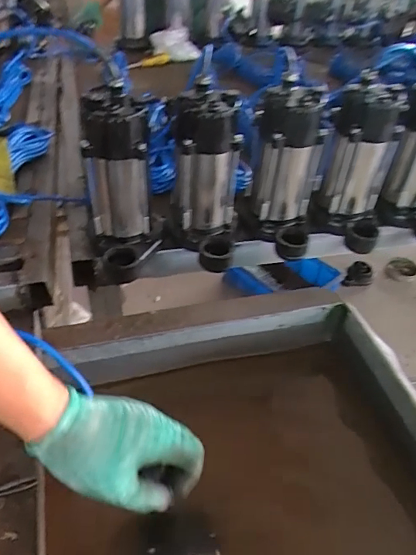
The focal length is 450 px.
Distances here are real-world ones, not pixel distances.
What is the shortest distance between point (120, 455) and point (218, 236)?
443 millimetres

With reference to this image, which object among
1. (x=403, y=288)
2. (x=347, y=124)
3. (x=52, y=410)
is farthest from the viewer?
(x=403, y=288)

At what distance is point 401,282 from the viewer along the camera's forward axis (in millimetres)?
1930

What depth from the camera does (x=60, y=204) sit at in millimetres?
816

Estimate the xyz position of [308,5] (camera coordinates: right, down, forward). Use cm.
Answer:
(35.3, -96.1, 157.5)

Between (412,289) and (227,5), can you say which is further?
(412,289)

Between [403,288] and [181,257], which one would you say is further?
[403,288]

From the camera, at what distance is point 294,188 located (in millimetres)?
755

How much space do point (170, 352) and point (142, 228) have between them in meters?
0.204

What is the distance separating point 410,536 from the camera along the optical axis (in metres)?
0.536

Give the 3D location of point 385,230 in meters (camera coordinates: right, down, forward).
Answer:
(0.336, -0.089, 0.846)

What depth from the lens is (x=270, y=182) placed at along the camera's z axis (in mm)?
719

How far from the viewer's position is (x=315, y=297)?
2.185 feet

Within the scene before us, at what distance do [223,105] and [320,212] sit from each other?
0.274m

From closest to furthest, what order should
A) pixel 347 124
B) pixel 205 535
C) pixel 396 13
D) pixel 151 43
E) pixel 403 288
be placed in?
1. pixel 205 535
2. pixel 347 124
3. pixel 151 43
4. pixel 396 13
5. pixel 403 288

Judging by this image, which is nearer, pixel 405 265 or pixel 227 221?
pixel 227 221

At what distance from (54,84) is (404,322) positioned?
1.542 meters

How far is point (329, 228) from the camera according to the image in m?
0.794

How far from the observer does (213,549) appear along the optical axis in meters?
0.522

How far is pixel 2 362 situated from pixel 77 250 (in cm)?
46.1

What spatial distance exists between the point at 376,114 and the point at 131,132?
14.59 inches

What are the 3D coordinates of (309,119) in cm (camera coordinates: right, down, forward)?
(14.7, -22.9, 64.7)

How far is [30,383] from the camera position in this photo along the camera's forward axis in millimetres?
332
